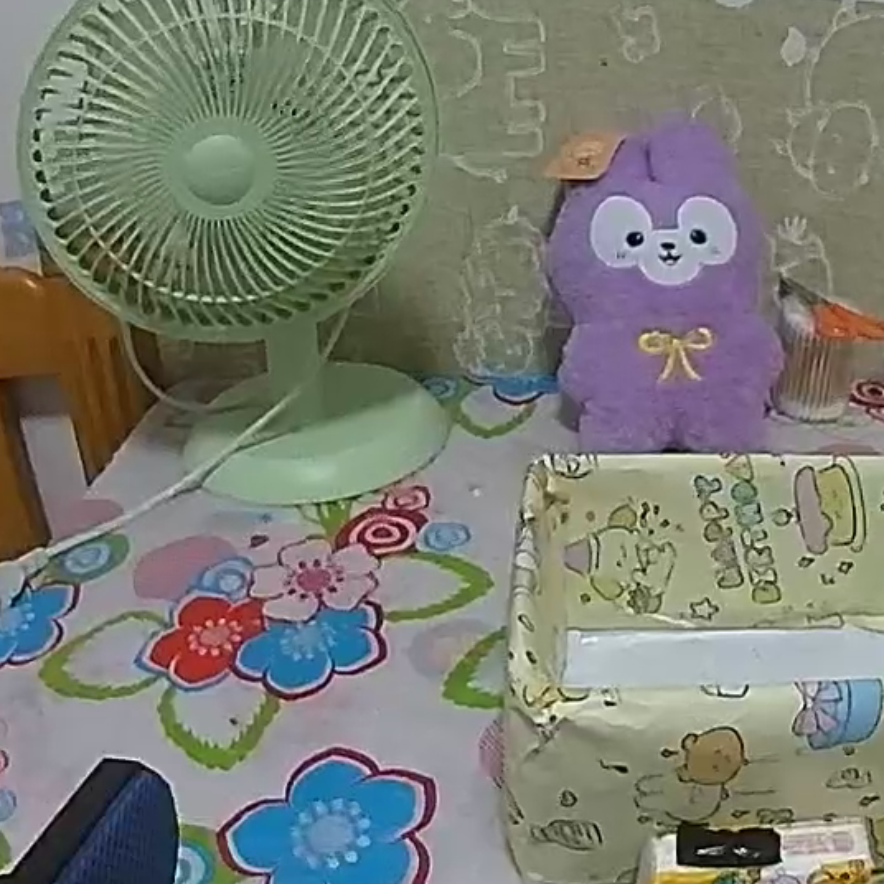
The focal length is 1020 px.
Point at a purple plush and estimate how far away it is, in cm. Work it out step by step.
Location: (665, 300)
Opposite edges: (555, 298), (768, 279)
Span in pixels = sqrt((768 - 555)^2 + (298 - 279)^2) = 214 px
Physical span ≈ 13.6 cm
Distance = focal length * physical span / span in pixels = 1020 * 13.6 / 214 = 64.8 cm
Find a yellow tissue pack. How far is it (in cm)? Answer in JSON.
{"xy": [756, 878], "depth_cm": 30.1}
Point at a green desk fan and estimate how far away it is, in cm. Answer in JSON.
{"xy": [236, 218], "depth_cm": 45.9}
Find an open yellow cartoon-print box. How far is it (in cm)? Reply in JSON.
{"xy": [789, 647], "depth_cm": 45.6}
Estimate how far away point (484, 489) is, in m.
0.603
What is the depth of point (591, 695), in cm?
29.8
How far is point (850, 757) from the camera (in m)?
0.310
